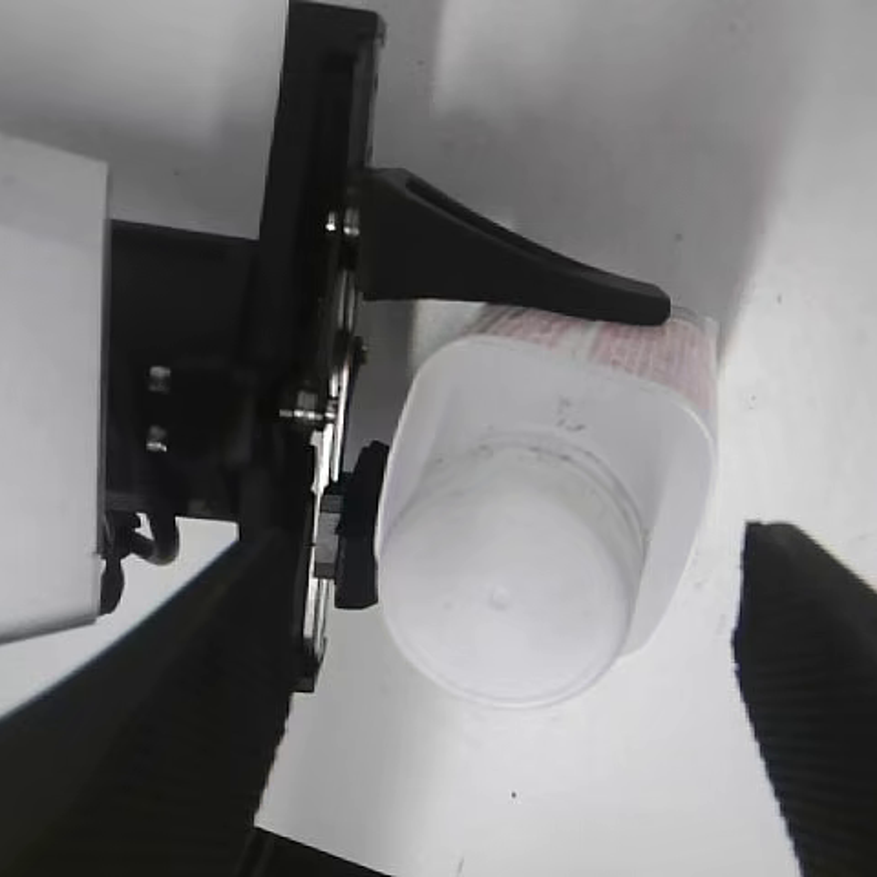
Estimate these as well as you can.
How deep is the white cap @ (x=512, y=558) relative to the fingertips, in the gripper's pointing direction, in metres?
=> 0.007 metres
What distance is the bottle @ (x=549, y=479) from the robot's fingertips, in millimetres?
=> 18 millimetres
